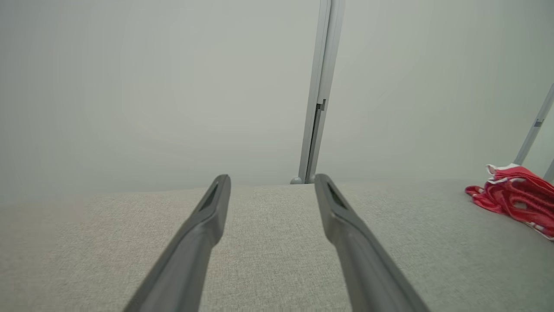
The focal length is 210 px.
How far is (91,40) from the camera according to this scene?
0.462 m

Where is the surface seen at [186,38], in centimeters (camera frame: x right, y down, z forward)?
(-21.9, -31.0, 50.8)

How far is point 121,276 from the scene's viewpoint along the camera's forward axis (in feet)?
0.675

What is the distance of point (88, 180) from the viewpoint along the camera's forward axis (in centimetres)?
57.7

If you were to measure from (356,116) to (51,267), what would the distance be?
75.4 centimetres

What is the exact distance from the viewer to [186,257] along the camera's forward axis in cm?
6.3

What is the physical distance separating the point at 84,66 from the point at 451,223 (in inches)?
31.82

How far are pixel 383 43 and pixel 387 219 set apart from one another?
562 mm

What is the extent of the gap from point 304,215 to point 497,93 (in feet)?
3.283

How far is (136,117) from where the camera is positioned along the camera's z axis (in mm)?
547

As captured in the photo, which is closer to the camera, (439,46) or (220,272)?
(220,272)

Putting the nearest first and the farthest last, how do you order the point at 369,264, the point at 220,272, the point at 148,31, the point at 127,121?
the point at 369,264
the point at 220,272
the point at 148,31
the point at 127,121

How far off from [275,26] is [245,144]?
32.6 centimetres

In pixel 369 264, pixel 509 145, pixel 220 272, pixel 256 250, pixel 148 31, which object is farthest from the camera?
pixel 509 145

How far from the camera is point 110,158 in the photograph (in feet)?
1.867

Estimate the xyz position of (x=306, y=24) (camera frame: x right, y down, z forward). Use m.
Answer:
(0.079, -0.378, 0.560)

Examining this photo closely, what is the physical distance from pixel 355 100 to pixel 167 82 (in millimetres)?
551

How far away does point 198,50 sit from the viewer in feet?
1.717

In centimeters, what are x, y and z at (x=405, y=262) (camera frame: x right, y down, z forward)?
(15.0, 11.3, 24.4)

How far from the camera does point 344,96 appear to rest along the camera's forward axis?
0.668m

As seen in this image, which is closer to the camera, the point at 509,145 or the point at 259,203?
the point at 259,203

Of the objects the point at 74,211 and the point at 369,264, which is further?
the point at 74,211

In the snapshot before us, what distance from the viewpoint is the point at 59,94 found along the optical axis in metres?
0.485
